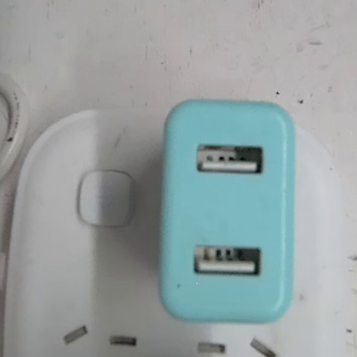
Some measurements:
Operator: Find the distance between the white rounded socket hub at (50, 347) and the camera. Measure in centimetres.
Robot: Roughly 14.6 centimetres.
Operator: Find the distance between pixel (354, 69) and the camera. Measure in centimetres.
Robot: Roughly 16.7 centimetres.
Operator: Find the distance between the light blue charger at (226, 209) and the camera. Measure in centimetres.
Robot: Roughly 9.4 centimetres.
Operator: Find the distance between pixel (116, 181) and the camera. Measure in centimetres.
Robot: Roughly 14.5 centimetres.
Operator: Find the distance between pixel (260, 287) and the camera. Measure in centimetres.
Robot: Roughly 9.3 centimetres.
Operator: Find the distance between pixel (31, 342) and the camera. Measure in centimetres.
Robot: Roughly 14.7 centimetres.
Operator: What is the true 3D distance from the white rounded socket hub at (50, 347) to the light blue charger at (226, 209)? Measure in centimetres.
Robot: Roughly 8.0 centimetres.
